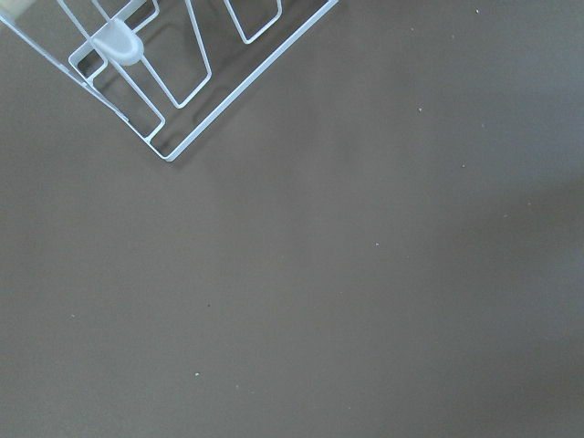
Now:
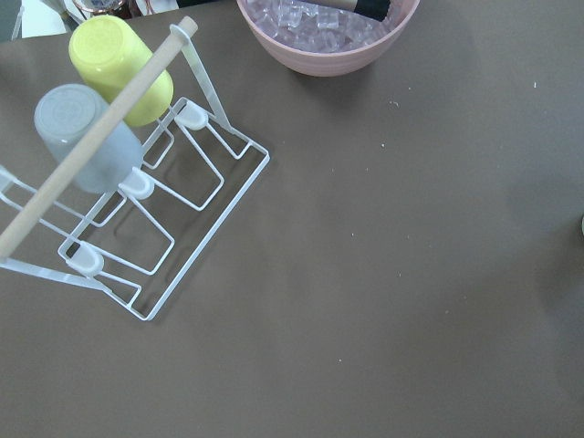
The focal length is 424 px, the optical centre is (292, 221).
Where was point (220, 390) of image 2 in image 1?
[239, 251]
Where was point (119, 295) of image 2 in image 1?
[137, 126]
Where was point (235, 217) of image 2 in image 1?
[287, 62]
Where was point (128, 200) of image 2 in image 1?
[161, 13]
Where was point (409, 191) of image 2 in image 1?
[495, 72]
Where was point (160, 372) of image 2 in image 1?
[174, 220]
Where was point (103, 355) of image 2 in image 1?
[111, 190]
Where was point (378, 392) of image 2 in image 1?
[411, 285]
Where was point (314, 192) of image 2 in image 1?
[385, 50]
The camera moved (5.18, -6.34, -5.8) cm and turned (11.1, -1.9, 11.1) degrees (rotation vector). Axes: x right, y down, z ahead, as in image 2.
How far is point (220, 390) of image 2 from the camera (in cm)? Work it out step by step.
Match in image 1: (239, 251)
Lens distortion: small
With the camera's turn undone = (239, 251) rotated by (-11.1, 1.9, -11.1) degrees = (267, 344)
Parallax in x = 267 - 220 = 47 px
Pixels from centre = 267 - 292 = -25 px
Depth = (focal length × move right - pixels from centre × move ahead) / parallax = (424 × 5.18 - (-25) × (-5.8)) / 47 = (2196.32 - 145) / 47 = 2051.32 / 47 = 43.6 cm
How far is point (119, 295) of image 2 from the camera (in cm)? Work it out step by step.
Match in image 1: (137, 126)
Lens distortion: small
With the camera's turn undone = (137, 126) rotated by (-11.1, 1.9, -11.1) degrees = (148, 239)
Parallax in y = 239 - 295 = -56 px
Pixels from centre = 239 - 221 = 18 px
Depth = (focal length × move down - pixels from centre × move ahead) / parallax = (424 × (-6.34) - 18 × (-5.8)) / (-56) = (-2688.16 - (-104.4)) / (-56) = -2583.76 / (-56) = 46.1 cm
